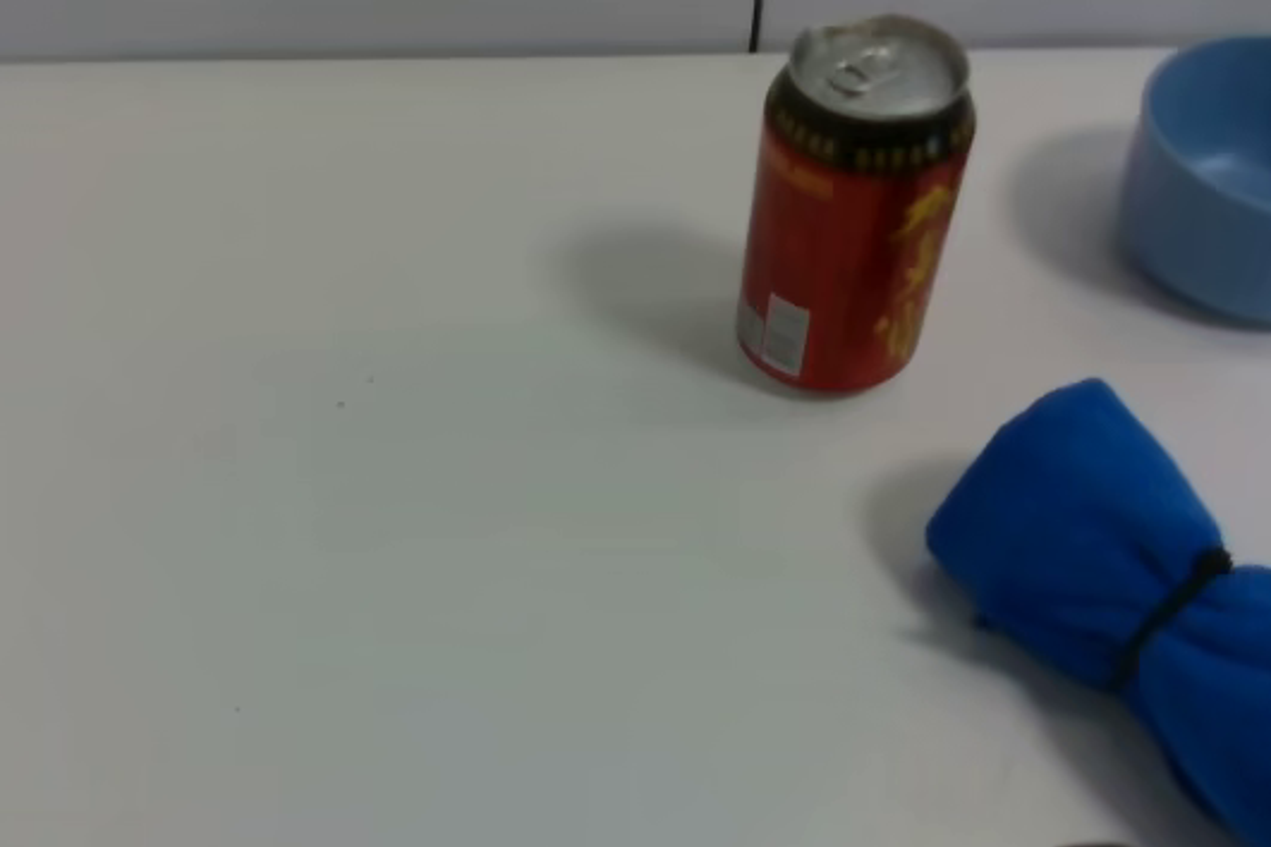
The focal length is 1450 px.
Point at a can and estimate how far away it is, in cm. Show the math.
Location: (870, 106)
Endpoints: (756, 190), (950, 214)
Size in the image = sqrt((950 - 756)^2 + (214 - 190)^2) = 195 px
Actual size: about 6.2 cm
Depth = focal length * actual size / size in the image = 1450 * 6.2 / 195 = 46.1 cm
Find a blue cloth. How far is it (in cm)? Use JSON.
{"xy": [1071, 525], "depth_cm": 41.5}
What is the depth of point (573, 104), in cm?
63.7
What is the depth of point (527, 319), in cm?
54.4
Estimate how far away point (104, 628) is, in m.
0.446
